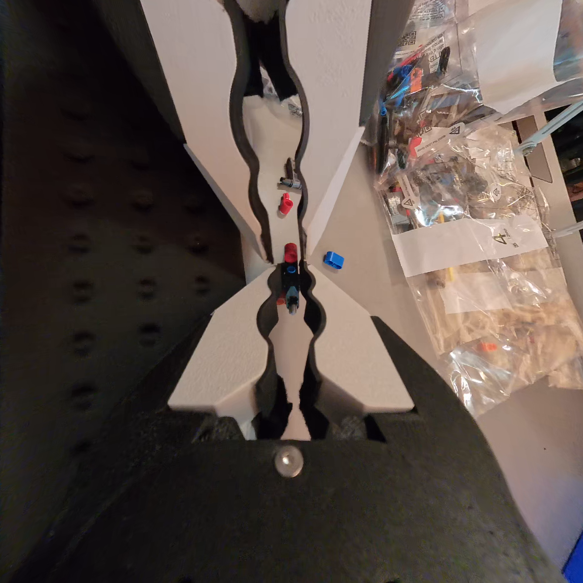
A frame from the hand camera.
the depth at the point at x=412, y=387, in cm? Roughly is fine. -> 7 cm
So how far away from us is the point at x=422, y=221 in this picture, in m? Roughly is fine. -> 0.23 m
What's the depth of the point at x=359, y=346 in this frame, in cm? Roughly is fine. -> 8 cm
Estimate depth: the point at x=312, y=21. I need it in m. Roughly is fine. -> 0.07 m
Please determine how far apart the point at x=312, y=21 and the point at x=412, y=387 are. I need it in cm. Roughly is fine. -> 11 cm
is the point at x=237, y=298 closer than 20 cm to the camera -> yep
